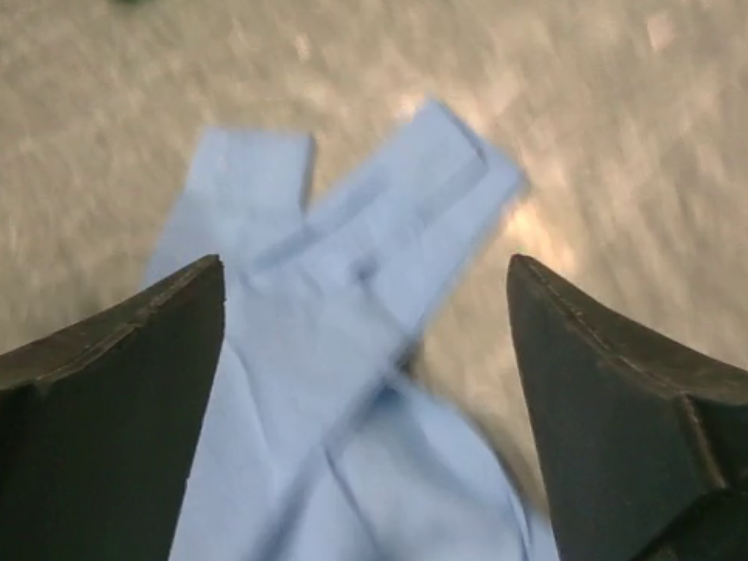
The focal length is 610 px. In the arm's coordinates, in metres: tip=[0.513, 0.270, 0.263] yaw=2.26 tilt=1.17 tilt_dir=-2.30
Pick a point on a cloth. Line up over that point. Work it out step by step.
Cloth: at (332, 464)
Where the gripper would land: (517, 323)
Error right in the picture ~ -0.096 m
Error up in the picture ~ -0.077 m
Picture right, in the arm's axes = (cos(yaw), sin(yaw)) = (cos(2.26), sin(2.26)) = (-0.636, 0.772)
Picture up, in the arm's axes = (-sin(yaw), cos(yaw)) = (-0.772, -0.636)
Move = error right * picture right + error up * picture up = -0.096 * (-0.636, 0.772) + (-0.077) * (-0.772, -0.636) = (0.120, -0.025) m
Goal = tip + move = (0.513, 0.270) + (0.120, -0.025) = (0.633, 0.245) m
Length of the move = sqrt(0.120**2 + (-0.025)**2) = 0.123 m
Lined up before moving (within 0.02 m)? 0.123 >= 0.02, so no
